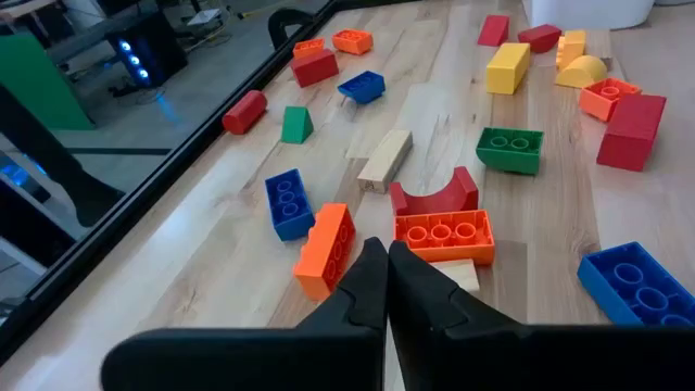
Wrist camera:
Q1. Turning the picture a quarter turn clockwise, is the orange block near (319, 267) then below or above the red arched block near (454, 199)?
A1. above

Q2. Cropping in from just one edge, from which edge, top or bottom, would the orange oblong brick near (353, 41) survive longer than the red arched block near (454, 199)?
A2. bottom

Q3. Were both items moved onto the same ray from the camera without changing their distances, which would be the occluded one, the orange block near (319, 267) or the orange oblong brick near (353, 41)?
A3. the orange oblong brick

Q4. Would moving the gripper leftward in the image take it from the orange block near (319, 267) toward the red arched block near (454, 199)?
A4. no

